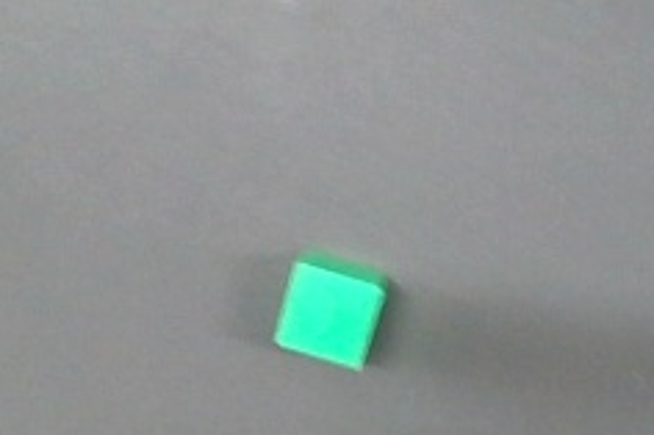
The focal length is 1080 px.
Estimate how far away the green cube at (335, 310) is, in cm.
44.8
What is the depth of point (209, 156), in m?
0.451
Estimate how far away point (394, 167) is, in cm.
44.9
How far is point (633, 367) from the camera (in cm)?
46.5
